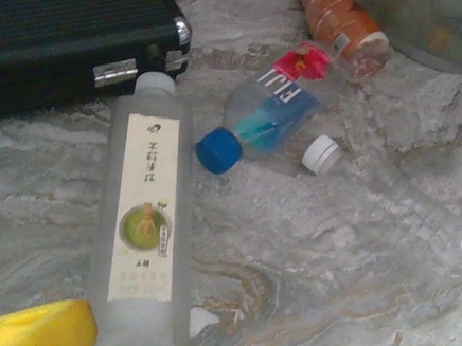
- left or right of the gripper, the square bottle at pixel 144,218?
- Left.
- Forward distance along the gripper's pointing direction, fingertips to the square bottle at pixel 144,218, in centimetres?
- 13.9 cm.
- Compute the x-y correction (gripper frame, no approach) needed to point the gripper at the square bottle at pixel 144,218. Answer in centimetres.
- 9.1 cm left, 6.3 cm down.
